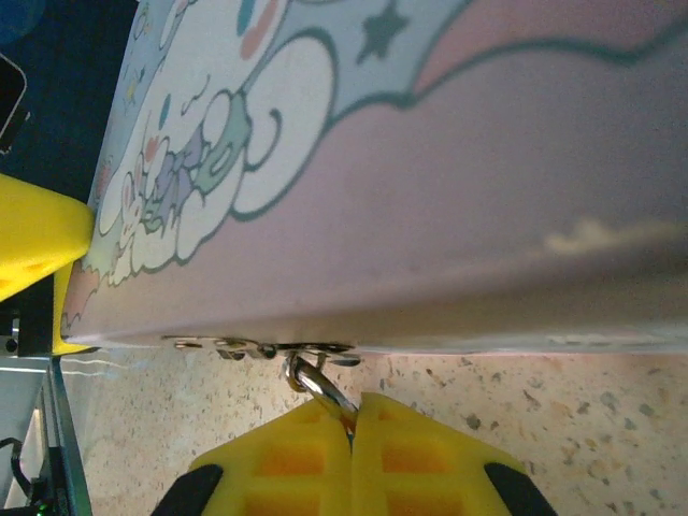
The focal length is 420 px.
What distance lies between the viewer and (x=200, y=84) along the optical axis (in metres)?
0.075

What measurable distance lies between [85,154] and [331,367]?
58.1 cm

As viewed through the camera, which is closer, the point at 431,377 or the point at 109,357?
the point at 431,377

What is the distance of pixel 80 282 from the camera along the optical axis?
115mm

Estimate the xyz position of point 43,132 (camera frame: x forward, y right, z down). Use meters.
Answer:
(0.539, -0.391, -0.168)

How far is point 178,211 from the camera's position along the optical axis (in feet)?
0.228

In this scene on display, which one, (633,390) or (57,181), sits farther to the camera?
(57,181)

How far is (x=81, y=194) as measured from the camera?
57.2 cm

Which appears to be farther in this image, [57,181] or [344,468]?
[57,181]

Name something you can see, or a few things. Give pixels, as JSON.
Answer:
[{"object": "tin", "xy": [430, 161]}]

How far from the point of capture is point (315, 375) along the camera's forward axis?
0.084 m

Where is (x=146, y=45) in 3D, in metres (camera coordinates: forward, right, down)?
(0.119, -0.057, -0.062)

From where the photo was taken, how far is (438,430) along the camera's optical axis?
0.242ft

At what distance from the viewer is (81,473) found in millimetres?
341

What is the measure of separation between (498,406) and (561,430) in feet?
0.047

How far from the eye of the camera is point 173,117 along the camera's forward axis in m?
0.083

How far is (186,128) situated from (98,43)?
630mm
